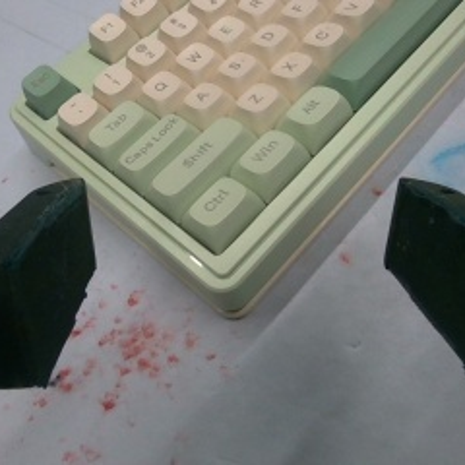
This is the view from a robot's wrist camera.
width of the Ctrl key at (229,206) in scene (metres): 0.022
